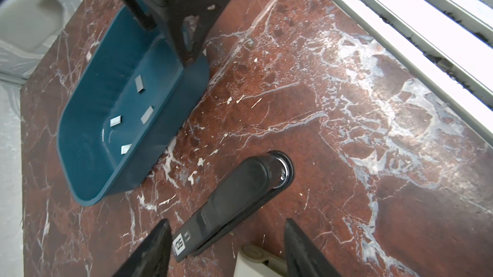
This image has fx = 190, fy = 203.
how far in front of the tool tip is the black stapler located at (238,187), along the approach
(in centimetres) ~4.8cm.
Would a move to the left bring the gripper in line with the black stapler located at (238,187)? No.
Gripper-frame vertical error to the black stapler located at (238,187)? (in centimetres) Down 2.1cm.
